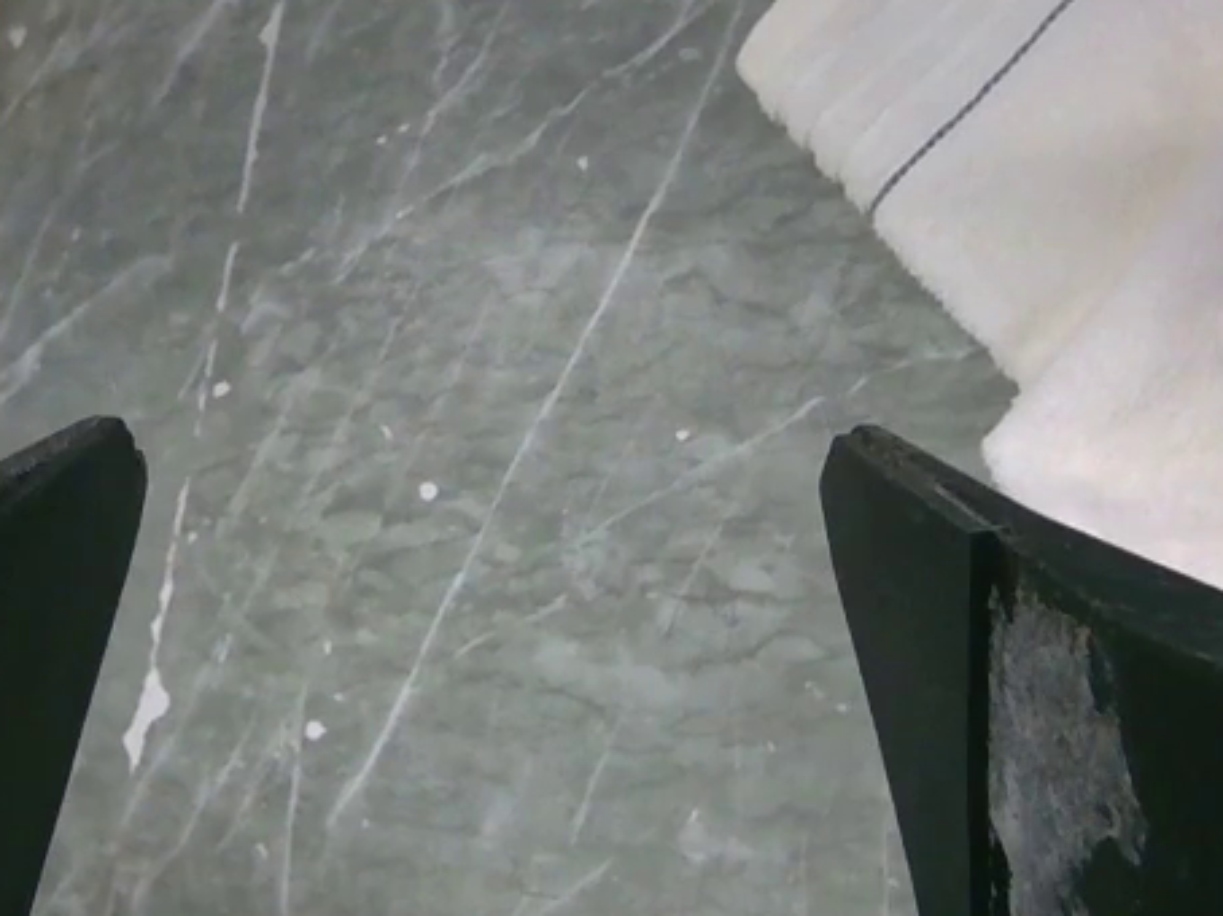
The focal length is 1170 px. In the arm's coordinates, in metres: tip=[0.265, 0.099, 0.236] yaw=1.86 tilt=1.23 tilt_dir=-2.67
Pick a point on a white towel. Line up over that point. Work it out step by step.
White towel: pixel (1221, 117)
Going straight down, the gripper lands at: (871, 578)
Gap right in the picture ≈ 0.107 m
Gap up in the picture ≈ 0.110 m
Picture right, in the arm's axes = (cos(yaw), sin(yaw)) = (cos(1.86), sin(1.86)) = (-0.285, 0.958)
Picture up, in the arm's axes = (-sin(yaw), cos(yaw)) = (-0.958, -0.285)
Move = gap right × picture right + gap up × picture up = 0.107 × (-0.285, 0.958) + 0.110 × (-0.958, -0.285) = (-0.136, 0.071) m
Goal = tip + move = (0.265, 0.099) + (-0.136, 0.071) = (0.129, 0.170) m
Length of the move = √((-0.136)² + 0.071²) = 0.153 m
Lined up to begin with (within 0.02 m)? 0.153 ≥ 0.02, so no
